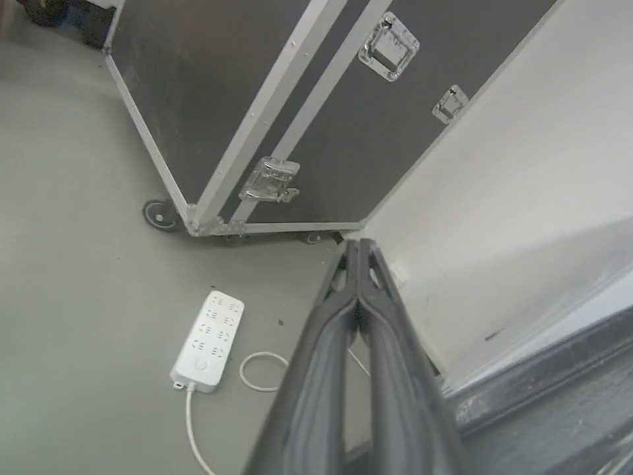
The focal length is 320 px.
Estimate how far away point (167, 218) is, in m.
0.931
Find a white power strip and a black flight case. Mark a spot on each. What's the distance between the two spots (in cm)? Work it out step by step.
White power strip: at (208, 336), depth ≈ 73.5 cm
Black flight case: at (218, 99), depth ≈ 75.4 cm
Gap in the image plane ≈ 55.6 cm
Depth gap = 75.4 − 73.5 = 1.9 cm
Total distance = √(gap in the image plane² + depth gap²) = √(55.6² + 1.9²) = 55.6 cm
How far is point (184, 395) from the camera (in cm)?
63.7
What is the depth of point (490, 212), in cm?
111.2
